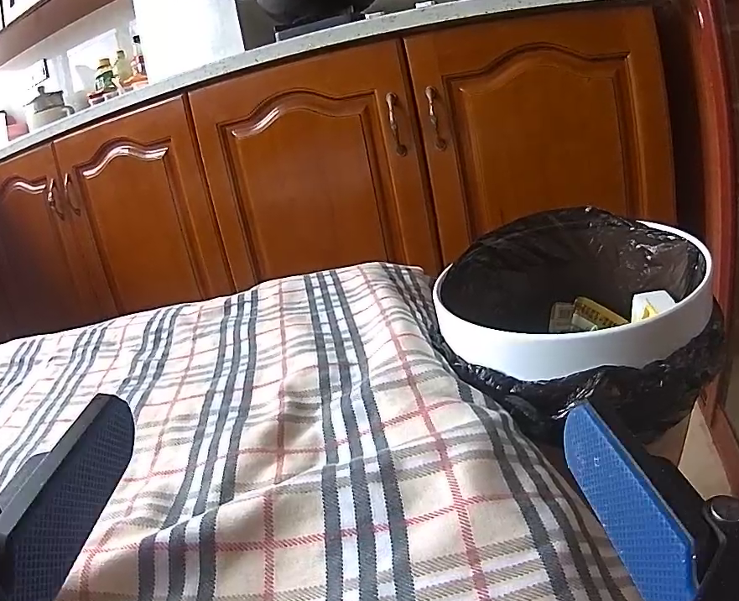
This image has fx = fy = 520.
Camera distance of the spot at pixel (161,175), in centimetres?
97.6 centimetres
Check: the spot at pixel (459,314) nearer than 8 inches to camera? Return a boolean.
false
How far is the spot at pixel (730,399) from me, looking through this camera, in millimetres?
674 millimetres
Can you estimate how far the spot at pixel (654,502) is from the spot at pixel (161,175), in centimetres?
106.1 centimetres
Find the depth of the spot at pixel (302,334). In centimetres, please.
36.1 centimetres
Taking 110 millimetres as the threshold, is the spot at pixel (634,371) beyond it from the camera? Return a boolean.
true
